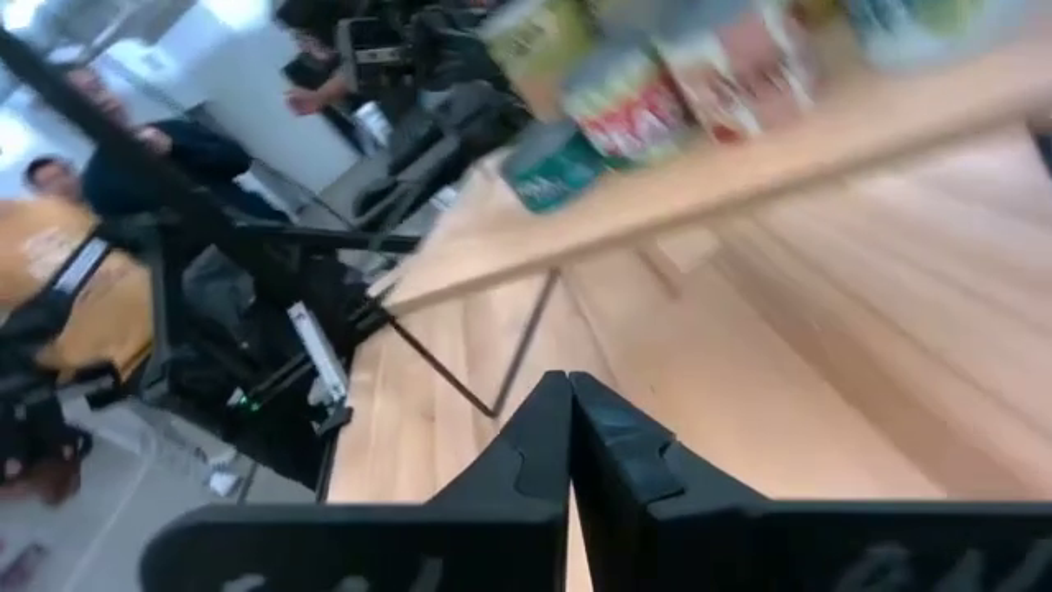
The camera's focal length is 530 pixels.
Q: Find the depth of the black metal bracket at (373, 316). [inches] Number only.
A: 31.4
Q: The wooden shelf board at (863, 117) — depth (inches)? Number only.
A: 8.8
